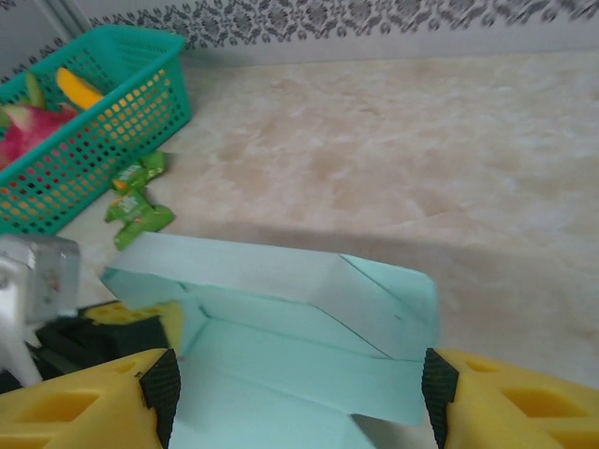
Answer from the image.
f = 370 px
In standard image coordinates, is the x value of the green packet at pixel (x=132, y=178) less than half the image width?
Yes
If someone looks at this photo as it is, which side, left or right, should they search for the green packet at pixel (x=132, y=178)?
Left
